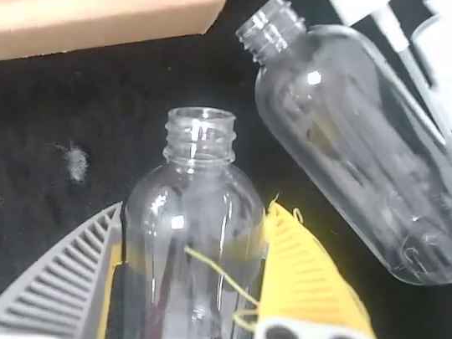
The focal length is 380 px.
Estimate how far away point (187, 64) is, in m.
0.152
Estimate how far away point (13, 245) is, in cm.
16.4
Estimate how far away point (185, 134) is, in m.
0.113
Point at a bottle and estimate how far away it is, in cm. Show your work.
Pixel: (197, 202)
Endpoints: (125, 237), (261, 237)
Size in the image = 261 - 125 = 136 px
Physical size ~ 4.2 cm
Distance from the camera = focal length * physical size / size in the image = 380 * 4.2 / 136 = 11.7 cm
